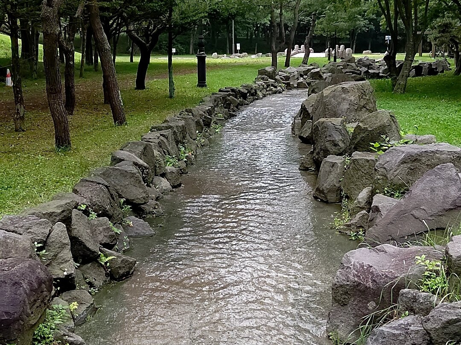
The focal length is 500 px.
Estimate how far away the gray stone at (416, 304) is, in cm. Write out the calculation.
Endpoints: (397, 299), (439, 302)
Real size ≈ 32.8 cm
Size in pixels = √((439 − 397)² + (302 − 299)²) = 42 px
Distance = focal length × real size ÷ size in pixels = 500 × 32.8 ÷ 42 = 390.5 cm
